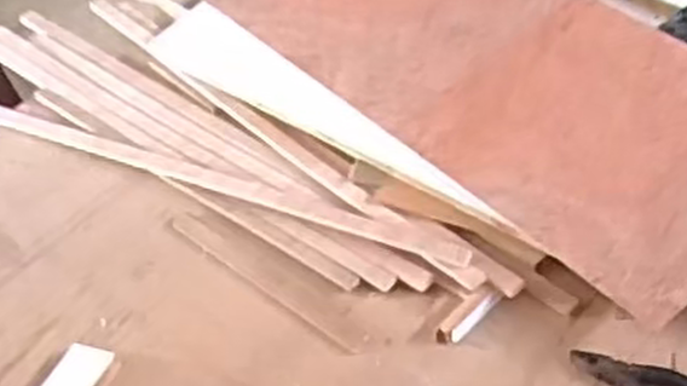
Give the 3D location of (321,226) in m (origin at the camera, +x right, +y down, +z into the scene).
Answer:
(-0.023, 0.038, 1.091)

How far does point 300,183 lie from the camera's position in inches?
45.44

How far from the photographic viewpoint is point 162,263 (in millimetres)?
1124

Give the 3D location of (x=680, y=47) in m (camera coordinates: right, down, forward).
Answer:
(0.380, -0.167, 1.064)

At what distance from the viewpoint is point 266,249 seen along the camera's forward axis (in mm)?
1099

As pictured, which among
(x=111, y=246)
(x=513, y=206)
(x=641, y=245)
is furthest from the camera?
(x=111, y=246)

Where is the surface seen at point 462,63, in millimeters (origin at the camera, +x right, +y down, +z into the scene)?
(144, -155, 1171)

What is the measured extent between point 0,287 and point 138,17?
0.46 m

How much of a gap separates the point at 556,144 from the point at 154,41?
2.011 feet

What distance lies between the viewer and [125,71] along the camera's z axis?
1.38 meters

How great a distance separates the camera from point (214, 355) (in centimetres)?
100.5

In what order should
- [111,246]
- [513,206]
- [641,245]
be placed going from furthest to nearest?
[111,246], [513,206], [641,245]

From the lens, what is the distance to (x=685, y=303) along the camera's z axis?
2.828 feet

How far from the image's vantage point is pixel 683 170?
95.2 cm

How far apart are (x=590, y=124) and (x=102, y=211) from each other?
58.8cm

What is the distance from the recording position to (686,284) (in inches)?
34.24

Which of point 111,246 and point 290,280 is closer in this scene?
point 290,280

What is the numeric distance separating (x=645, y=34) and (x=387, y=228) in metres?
0.38

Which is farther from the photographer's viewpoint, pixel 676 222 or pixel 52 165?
pixel 52 165

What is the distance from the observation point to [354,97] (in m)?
1.20

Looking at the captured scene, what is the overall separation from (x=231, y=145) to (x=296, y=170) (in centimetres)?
10.5

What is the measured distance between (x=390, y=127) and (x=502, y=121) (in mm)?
136
